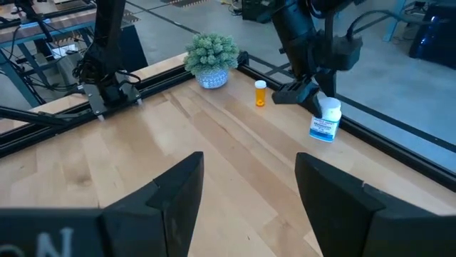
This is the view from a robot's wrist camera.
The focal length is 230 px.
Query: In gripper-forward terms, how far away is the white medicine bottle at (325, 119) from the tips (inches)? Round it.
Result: Approximately 12 inches.
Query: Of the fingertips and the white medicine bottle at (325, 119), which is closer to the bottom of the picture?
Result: The fingertips.
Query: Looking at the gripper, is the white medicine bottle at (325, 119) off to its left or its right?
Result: Right.
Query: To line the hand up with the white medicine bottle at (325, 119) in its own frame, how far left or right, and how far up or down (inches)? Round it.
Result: Right: 7 inches, down: 3 inches.
